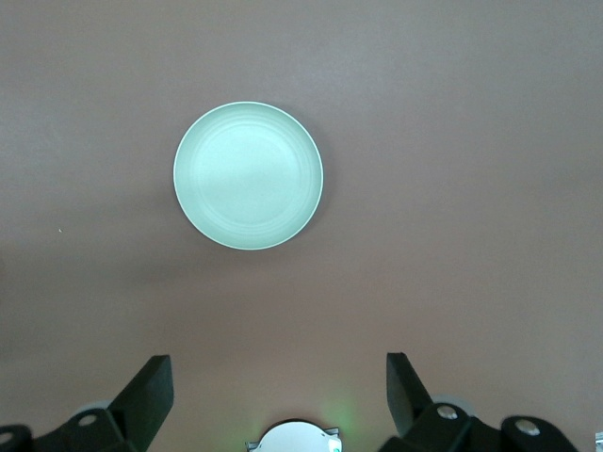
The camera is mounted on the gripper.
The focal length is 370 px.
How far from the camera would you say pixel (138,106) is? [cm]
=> Roughly 53.2 cm.
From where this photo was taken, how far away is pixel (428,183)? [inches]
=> Roughly 23.1 in.
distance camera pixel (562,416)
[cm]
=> Roughly 73.2 cm.
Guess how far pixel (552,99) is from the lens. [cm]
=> Roughly 56.2 cm.
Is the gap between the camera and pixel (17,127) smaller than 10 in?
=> No.
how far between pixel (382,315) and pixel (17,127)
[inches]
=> Roughly 25.5 in.
